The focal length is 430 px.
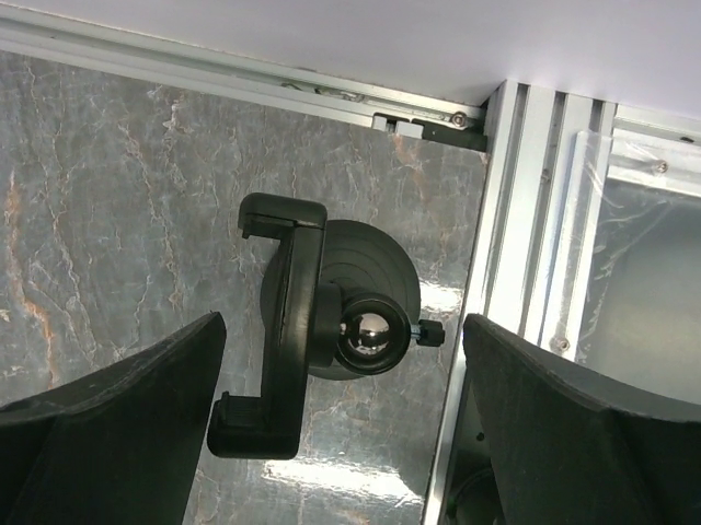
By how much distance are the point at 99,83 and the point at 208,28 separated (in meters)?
0.088

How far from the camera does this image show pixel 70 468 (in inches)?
2.62

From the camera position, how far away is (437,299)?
1.026 feet

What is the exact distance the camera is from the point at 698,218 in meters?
0.325

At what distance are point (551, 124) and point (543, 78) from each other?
3.5 centimetres

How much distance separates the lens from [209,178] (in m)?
0.308

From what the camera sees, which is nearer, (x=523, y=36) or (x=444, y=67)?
(x=523, y=36)

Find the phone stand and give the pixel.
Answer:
(329, 317)

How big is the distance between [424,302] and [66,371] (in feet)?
0.847

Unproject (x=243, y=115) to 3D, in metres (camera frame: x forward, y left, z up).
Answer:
(0.310, 0.076, 0.108)

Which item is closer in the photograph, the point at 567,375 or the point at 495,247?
the point at 567,375

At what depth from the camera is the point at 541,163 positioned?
321mm

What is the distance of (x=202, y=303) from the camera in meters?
0.304

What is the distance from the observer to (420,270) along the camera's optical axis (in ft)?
1.026

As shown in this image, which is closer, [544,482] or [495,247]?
[544,482]

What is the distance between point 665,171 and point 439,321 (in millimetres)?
207

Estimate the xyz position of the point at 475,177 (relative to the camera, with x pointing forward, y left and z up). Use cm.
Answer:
(31.8, -9.5, 6.4)

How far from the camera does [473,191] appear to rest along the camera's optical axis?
317 mm
